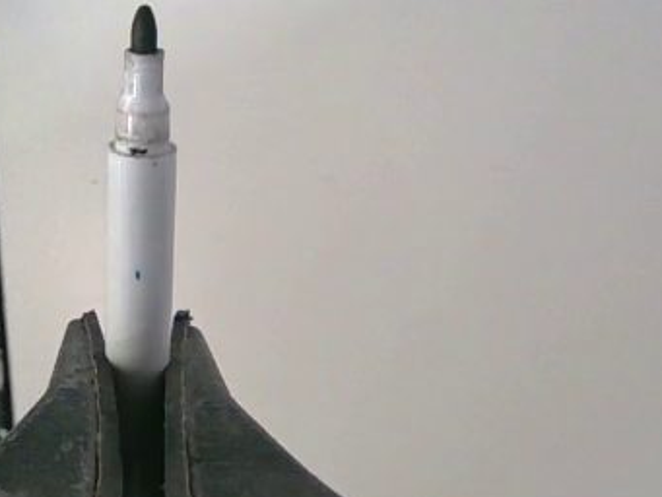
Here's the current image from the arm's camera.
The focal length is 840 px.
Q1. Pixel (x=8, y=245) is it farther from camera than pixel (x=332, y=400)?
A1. Yes

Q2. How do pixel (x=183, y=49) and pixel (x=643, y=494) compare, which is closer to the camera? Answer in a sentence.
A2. Pixel (x=643, y=494) is closest.

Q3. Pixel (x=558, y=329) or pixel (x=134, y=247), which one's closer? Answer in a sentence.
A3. That's pixel (x=134, y=247).

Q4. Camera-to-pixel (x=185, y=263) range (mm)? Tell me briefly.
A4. Maybe 449 millimetres.

